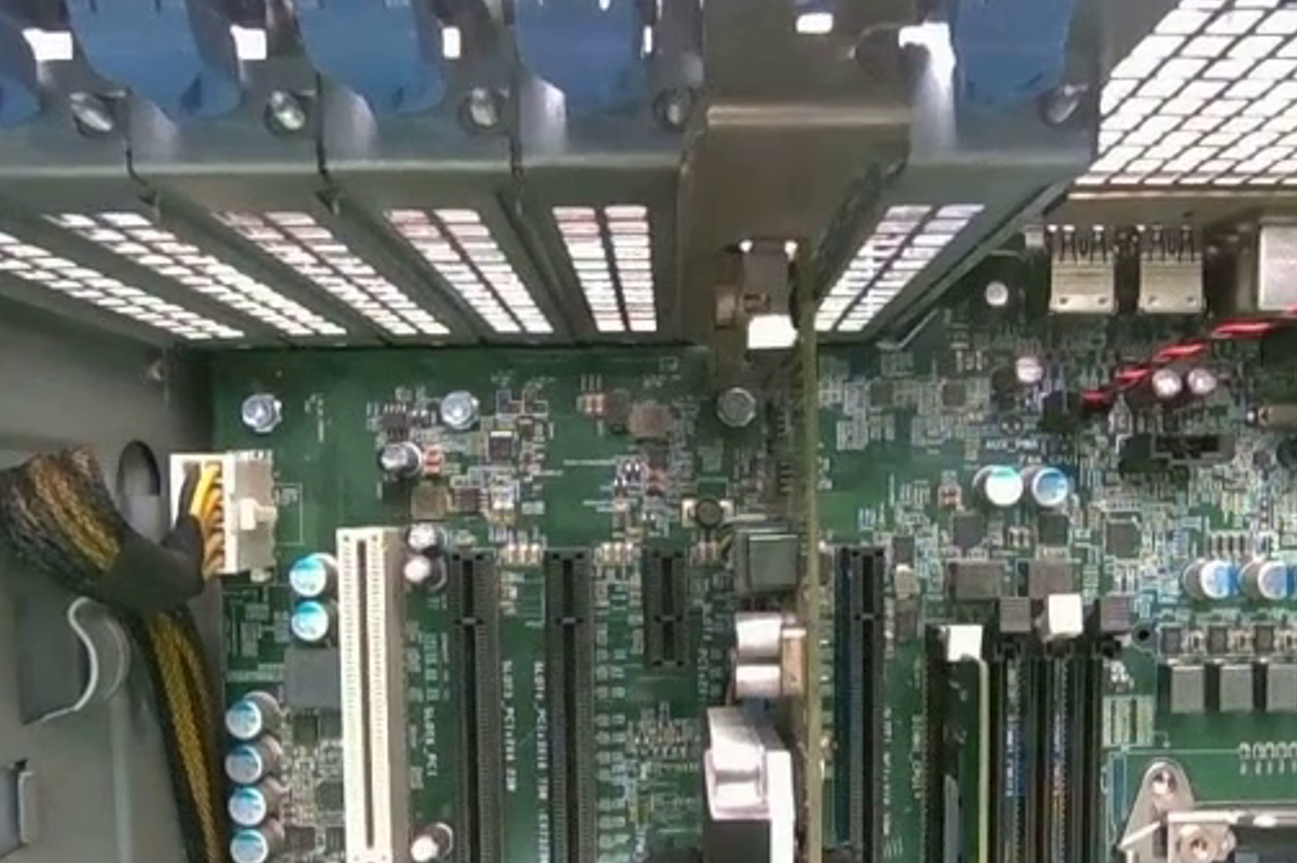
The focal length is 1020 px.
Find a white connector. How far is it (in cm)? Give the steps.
Location: (246, 471)
Edges: (221, 454), (226, 575)
Size in the image = √((226 − 221)² + (575 − 454)²) = 121 px
Real size ≈ 2.3 cm
Distance from the camera = focal length × real size / size in the image = 1020 × 2.3 / 121 = 19.4 cm
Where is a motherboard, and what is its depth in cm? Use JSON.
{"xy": [1153, 626], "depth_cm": 22.1}
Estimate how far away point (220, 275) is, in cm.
15.2
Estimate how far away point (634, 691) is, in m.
0.22
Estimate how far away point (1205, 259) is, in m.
0.20
